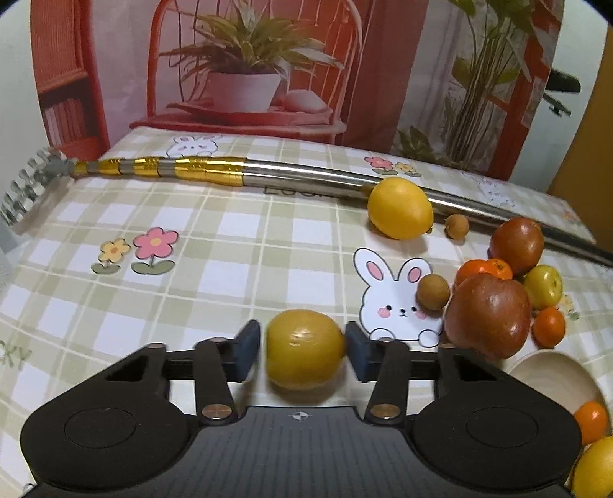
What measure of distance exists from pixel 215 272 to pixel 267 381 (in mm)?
91

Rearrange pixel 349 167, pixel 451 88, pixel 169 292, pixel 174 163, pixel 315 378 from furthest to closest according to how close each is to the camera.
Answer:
pixel 451 88
pixel 349 167
pixel 174 163
pixel 169 292
pixel 315 378

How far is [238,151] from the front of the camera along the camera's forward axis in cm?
34.3

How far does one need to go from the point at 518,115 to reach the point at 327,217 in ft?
2.111

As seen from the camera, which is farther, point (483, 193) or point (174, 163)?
point (483, 193)

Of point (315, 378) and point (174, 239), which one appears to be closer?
point (315, 378)

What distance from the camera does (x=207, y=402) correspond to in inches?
2.44

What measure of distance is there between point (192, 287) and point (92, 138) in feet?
1.897

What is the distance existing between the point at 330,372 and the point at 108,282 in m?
0.177

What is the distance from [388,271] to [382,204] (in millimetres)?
56

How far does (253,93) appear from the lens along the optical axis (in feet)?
1.593

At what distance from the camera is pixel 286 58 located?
1.427 ft

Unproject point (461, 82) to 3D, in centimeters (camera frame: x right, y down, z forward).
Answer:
(34.7, -37.8, 45.3)

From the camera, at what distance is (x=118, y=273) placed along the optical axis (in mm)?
193

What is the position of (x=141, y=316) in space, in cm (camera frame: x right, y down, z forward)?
(-10.9, 4.1, 17.2)

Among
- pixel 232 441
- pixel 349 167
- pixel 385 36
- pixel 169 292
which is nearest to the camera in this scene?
pixel 232 441

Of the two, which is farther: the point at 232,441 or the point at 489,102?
the point at 489,102

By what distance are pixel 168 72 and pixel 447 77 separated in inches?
22.37

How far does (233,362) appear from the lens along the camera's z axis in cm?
9.8

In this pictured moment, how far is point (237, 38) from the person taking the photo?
0.396 m

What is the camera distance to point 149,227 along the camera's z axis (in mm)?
231

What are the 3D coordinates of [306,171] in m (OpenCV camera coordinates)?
(0.006, -0.086, 0.275)

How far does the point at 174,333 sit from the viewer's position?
0.168 m
